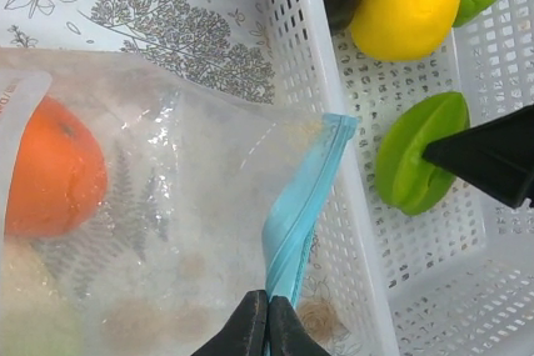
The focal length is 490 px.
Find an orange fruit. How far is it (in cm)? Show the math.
Position in the image: (58, 191)
Opposite edges: (48, 235), (73, 114)
Apparent span = √((73 − 48)² + (235 − 114)²) = 124 px
True span ≈ 6.4 cm
Distance from the camera = focal length × true span ÷ apparent span = 490 × 6.4 ÷ 124 = 25.3 cm
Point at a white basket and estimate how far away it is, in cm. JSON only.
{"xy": [472, 282], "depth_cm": 44.2}
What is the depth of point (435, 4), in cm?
32.3
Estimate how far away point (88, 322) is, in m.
0.306
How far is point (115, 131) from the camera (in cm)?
30.3
